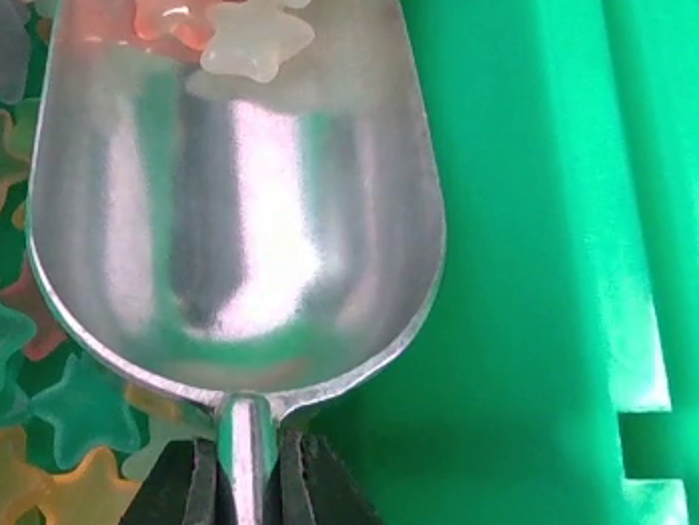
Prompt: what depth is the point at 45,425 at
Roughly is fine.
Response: It's roughly 14cm from the lens.

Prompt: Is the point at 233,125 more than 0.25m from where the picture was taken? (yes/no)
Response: No.

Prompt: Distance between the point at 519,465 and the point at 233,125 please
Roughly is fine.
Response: Straight line: 6cm.

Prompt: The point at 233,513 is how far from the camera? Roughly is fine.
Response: About 8cm.

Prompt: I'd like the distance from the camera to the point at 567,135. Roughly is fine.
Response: Looks like 10cm.

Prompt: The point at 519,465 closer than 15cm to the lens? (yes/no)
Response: Yes.

